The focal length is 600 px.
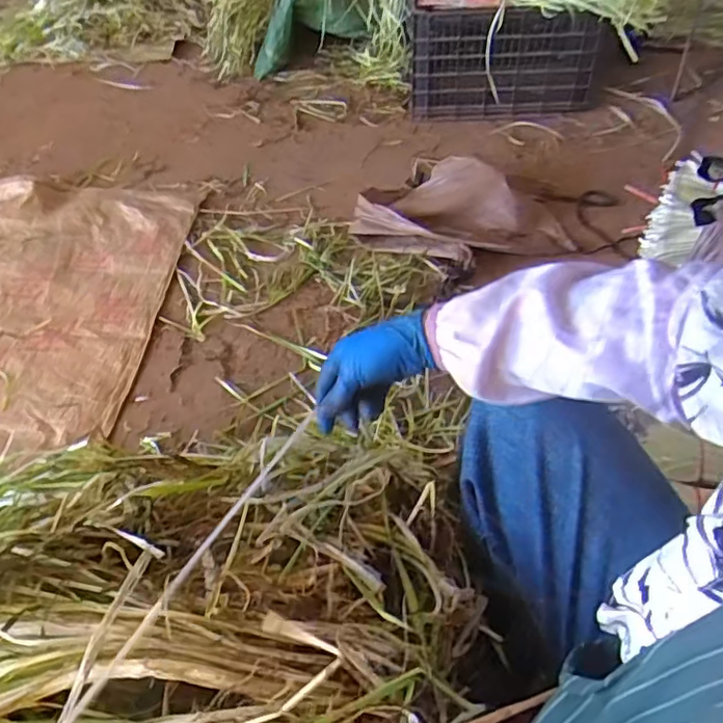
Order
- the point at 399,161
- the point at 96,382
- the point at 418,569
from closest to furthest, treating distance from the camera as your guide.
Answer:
the point at 418,569, the point at 96,382, the point at 399,161

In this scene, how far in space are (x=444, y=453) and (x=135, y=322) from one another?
661 millimetres

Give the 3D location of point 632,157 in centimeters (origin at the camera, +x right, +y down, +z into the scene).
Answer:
(66.7, -50.3, 148.5)

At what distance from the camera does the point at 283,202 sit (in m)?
1.439

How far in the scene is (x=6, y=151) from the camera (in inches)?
64.23

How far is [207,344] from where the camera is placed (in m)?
1.146

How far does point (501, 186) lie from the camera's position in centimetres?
133.0

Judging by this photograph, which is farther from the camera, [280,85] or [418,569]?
[280,85]

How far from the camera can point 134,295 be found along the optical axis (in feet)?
4.045

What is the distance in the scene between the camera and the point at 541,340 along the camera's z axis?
446 mm

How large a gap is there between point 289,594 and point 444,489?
0.266m

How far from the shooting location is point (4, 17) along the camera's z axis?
2.098 metres

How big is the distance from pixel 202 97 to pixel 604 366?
5.421 ft

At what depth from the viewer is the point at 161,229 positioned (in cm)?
135.9

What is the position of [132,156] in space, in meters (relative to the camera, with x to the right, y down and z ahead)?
(-0.611, -0.547, 1.608)

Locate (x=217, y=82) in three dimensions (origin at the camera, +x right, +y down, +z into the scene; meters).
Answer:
(-0.426, -0.826, 1.785)

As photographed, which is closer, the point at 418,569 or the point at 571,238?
the point at 418,569

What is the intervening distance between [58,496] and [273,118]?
4.615 ft

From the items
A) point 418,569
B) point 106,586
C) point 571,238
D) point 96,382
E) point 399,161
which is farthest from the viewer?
point 399,161

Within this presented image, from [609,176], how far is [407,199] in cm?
48.9

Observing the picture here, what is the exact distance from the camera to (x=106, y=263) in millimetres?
1300

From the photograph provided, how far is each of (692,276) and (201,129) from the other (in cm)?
154.2

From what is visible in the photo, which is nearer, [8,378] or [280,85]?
[8,378]
